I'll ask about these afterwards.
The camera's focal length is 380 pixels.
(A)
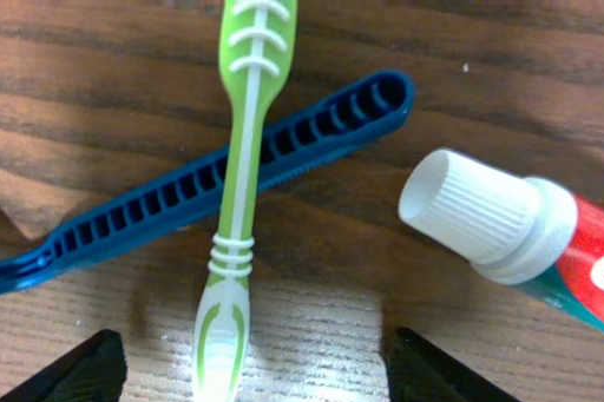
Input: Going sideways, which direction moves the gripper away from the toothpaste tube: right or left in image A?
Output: left
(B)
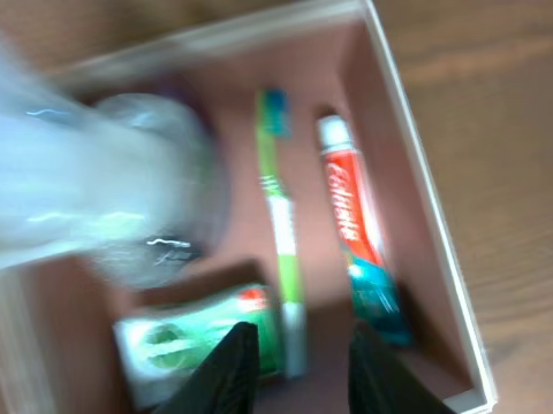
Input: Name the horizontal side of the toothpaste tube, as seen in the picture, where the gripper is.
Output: left
